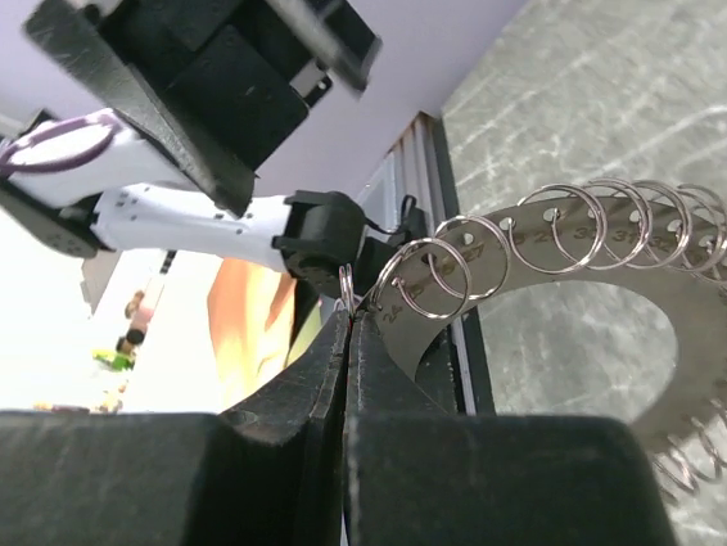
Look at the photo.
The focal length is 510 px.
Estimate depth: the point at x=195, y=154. It's 16.6 centimeters away.
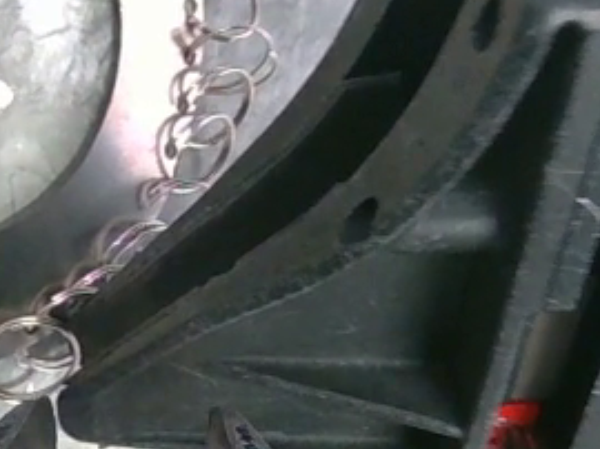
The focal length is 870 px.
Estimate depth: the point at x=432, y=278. It's 14.8 centimeters away.
